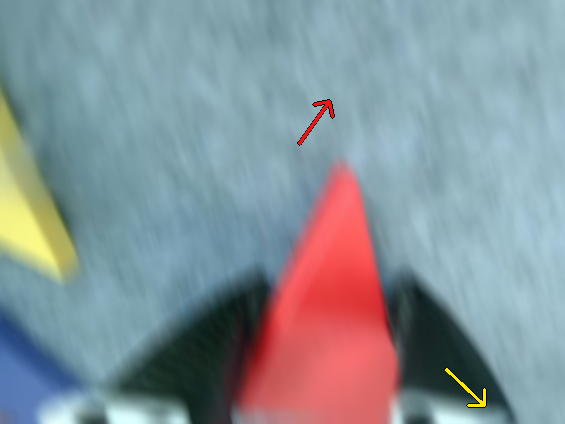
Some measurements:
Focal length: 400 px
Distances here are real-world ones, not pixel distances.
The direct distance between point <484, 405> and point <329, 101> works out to 7.1cm.
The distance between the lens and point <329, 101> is 9.3cm.
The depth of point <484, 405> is 7.7cm.
